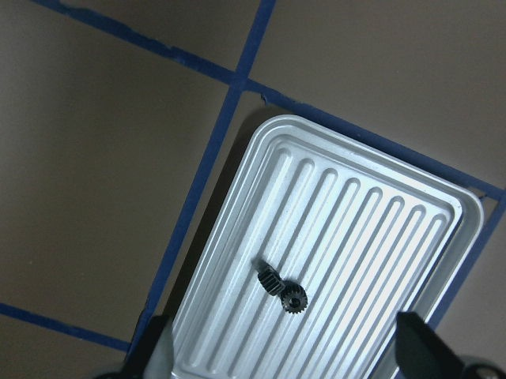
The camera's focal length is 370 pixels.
**What would it take, sideways and vertically, for the arm to point at the ribbed silver metal tray seen at (375, 234)?**
Right by 0.087 meters and up by 0.004 meters

